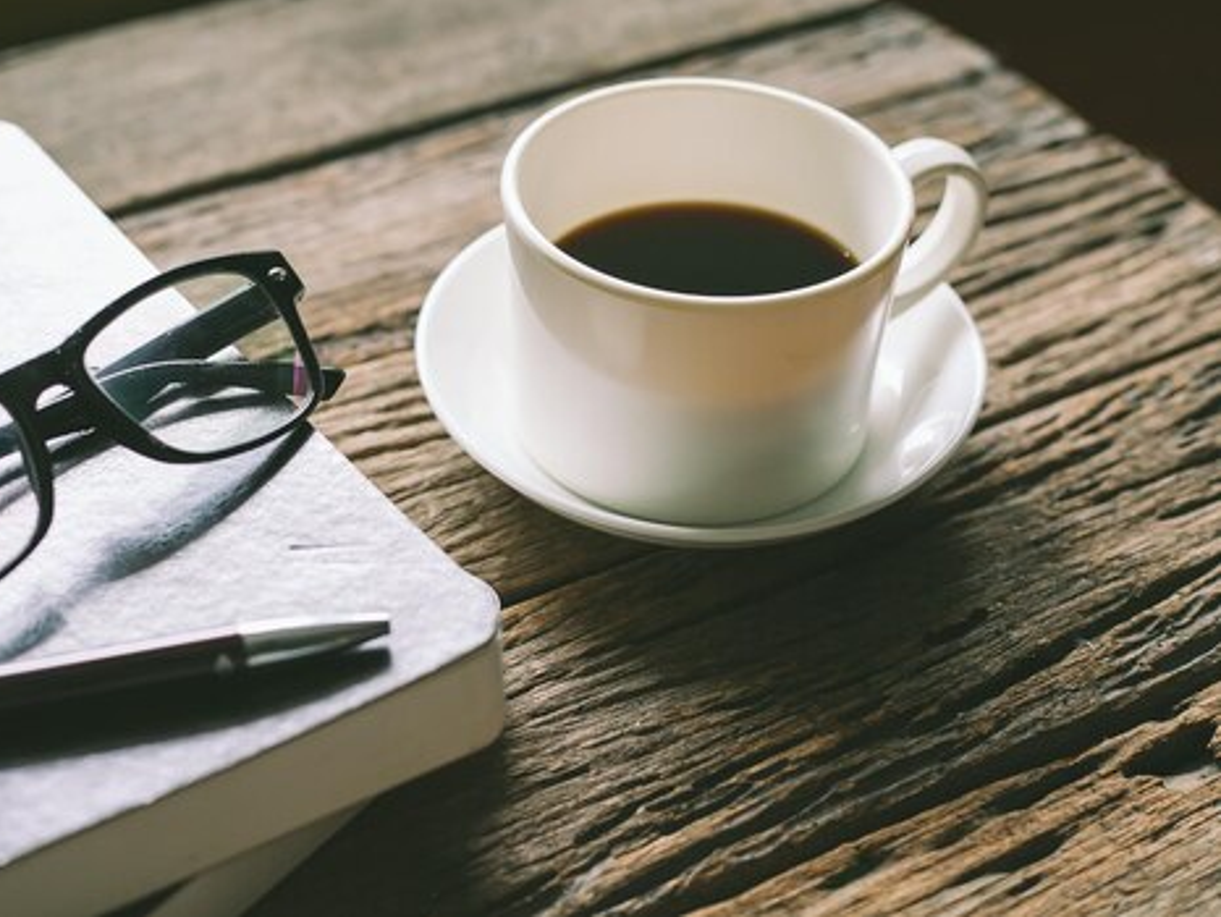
- What gripper opening do I need for the white coffee cup? Round it.
- 10 centimeters.
- Roughly how long would you say the white saucer is? Round it.
- 13 centimeters.
- Tell me how far into the scene the eyeglasses sits, measured from the camera. Round it.
- 55 centimeters.
